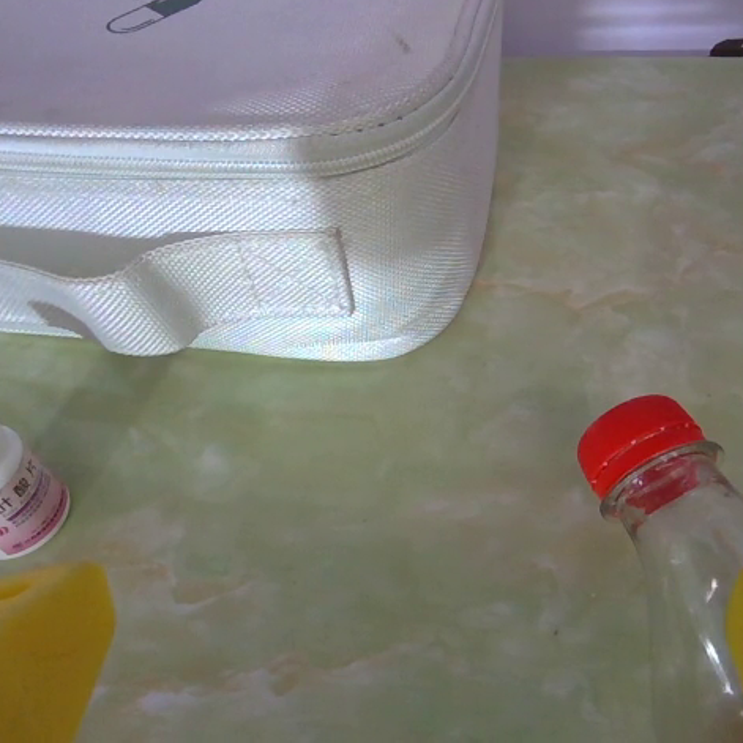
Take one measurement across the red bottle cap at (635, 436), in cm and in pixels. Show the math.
Physical span ≈ 2.9 cm
Edges: (582, 468), (684, 408)
Span in pixels = √((684 − 582)² + (468 − 408)²) = 118 px
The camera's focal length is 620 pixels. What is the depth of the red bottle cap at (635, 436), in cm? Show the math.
Depth = focal length × physical span / span in pixels = 620 × 2.9 / 118 = 15.2 cm
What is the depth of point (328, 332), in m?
0.21
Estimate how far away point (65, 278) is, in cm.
18.1
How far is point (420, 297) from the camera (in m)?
0.21
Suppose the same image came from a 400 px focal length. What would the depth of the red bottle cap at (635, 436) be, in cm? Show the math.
Depth = focal length × physical span / span in pixels = 400 × 2.9 / 118 = 9.8 cm
